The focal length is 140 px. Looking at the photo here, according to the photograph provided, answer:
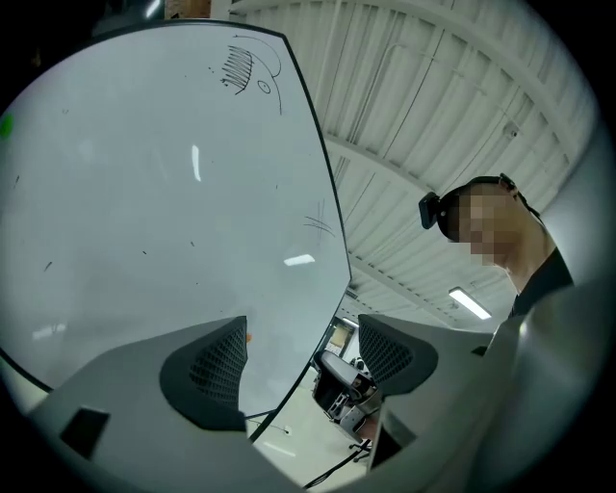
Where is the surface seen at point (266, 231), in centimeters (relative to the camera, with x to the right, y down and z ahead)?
(-8.6, -2.8, 30.3)

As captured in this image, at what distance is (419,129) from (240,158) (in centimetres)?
155.2

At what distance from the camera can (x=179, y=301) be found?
0.601 feet

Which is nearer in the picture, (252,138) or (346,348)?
(252,138)

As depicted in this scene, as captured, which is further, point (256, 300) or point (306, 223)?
point (306, 223)

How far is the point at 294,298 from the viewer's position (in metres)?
0.428

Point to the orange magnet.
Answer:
[248, 337]

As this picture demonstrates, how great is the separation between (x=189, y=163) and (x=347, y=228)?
230.8cm

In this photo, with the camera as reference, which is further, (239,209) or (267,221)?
(267,221)

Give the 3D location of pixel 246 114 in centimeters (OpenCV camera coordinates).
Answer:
(-11.0, -24.3, 20.5)

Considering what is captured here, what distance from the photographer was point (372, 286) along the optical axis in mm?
2978

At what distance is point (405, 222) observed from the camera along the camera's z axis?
63.91 inches

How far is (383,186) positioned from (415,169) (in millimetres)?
394

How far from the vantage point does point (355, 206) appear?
1.920 metres

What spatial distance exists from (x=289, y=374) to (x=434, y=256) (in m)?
2.218

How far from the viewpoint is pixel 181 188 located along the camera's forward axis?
6.43 inches

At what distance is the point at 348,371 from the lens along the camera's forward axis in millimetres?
202

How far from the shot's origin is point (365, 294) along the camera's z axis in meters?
3.404
